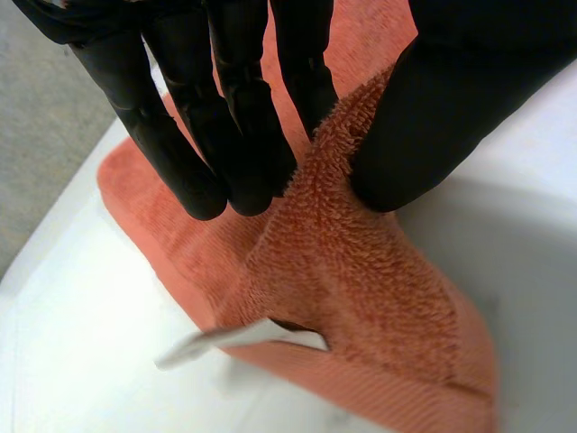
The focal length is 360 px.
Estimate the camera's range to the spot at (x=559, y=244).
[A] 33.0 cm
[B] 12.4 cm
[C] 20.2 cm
[B] 12.4 cm
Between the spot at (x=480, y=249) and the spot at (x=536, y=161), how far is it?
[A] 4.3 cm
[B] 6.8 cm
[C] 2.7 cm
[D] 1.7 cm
[A] 4.3 cm
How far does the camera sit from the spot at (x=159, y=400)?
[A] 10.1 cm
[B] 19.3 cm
[B] 19.3 cm
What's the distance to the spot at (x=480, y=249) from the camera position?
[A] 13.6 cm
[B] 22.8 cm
[A] 13.6 cm
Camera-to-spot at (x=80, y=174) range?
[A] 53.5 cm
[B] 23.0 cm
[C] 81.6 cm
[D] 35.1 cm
[A] 53.5 cm
